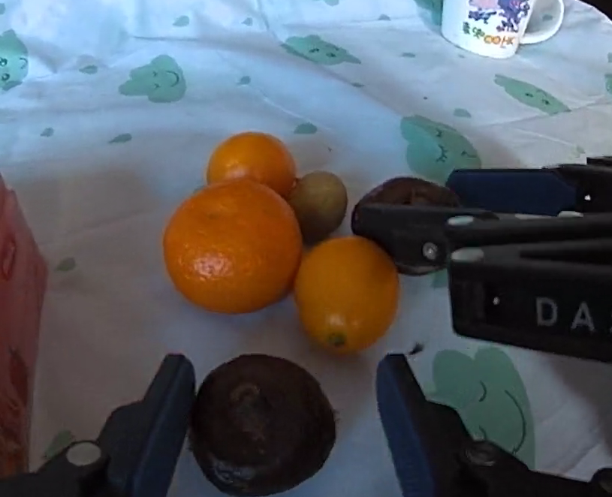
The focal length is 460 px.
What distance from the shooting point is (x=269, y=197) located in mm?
152

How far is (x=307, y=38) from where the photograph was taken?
1.123 ft

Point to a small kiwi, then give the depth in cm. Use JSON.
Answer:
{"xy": [320, 204], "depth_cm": 17.4}

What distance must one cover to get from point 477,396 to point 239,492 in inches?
3.32

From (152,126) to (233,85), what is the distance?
0.213ft

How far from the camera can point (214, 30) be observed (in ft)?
1.115

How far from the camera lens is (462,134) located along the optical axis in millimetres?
245

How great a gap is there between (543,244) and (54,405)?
147 mm

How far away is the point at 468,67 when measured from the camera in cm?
33.9

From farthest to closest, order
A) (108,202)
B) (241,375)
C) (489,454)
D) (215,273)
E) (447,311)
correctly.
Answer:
(108,202) > (447,311) > (215,273) > (241,375) > (489,454)

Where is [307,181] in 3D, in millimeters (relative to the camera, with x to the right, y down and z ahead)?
(1, -26, 178)

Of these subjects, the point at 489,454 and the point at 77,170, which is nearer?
the point at 489,454

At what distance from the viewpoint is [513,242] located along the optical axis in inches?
3.95

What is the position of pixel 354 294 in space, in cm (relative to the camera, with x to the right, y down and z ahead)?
(1.5, 1.4, 13.6)

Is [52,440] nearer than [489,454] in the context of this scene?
No

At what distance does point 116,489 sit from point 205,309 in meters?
0.086

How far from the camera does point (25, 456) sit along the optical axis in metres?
0.111

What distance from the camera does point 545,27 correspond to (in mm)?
370
